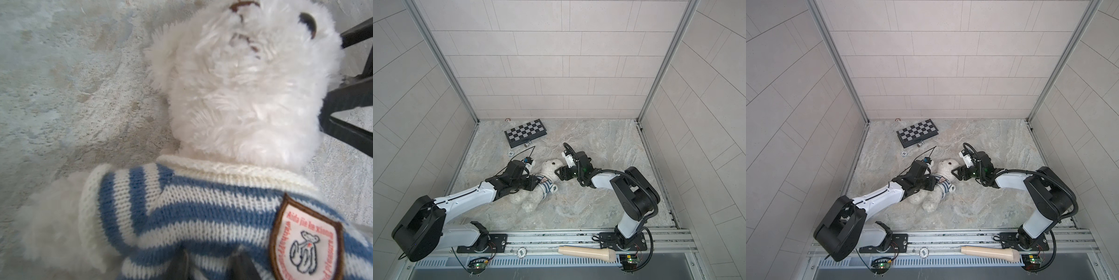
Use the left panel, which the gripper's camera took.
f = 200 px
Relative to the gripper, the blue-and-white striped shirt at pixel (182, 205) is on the left.
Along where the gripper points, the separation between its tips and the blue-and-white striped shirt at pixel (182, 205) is 0.010 meters.
